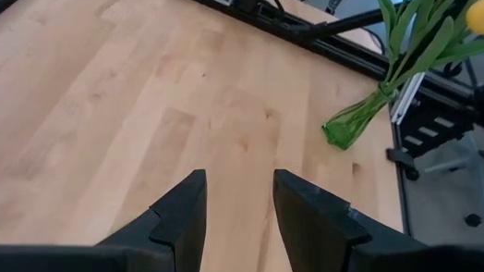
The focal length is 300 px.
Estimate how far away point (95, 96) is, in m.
0.442
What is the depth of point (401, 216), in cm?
49.1
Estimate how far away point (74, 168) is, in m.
0.378
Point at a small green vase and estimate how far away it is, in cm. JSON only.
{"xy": [344, 127], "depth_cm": 51.4}
